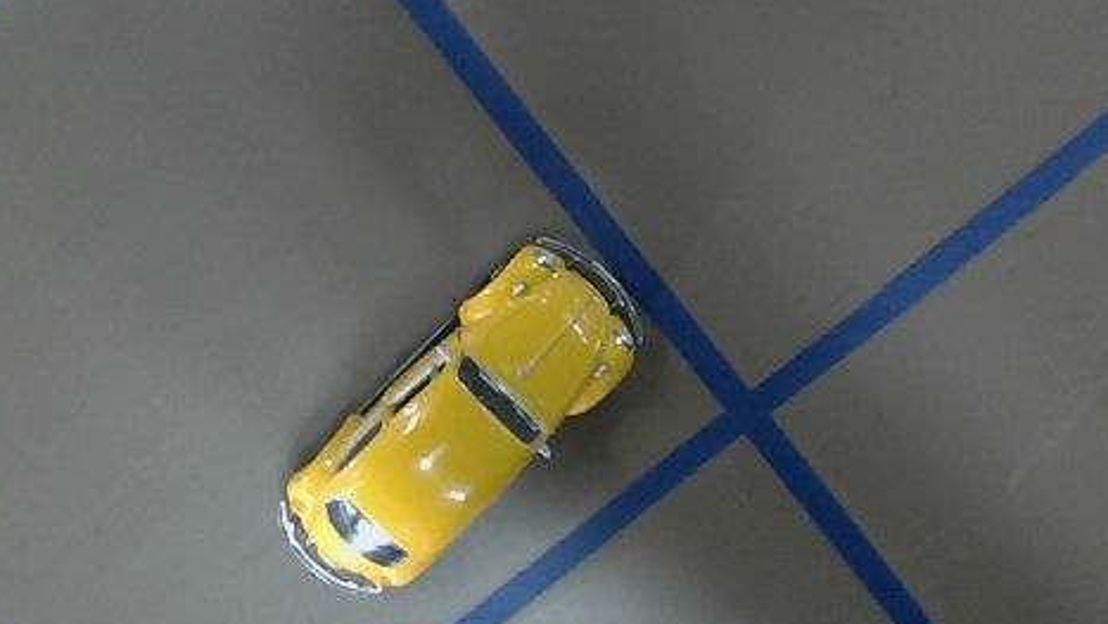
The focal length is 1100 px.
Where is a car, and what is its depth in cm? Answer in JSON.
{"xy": [546, 338], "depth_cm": 31.1}
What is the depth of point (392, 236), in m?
0.33
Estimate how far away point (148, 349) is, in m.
0.34
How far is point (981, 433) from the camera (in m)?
0.35
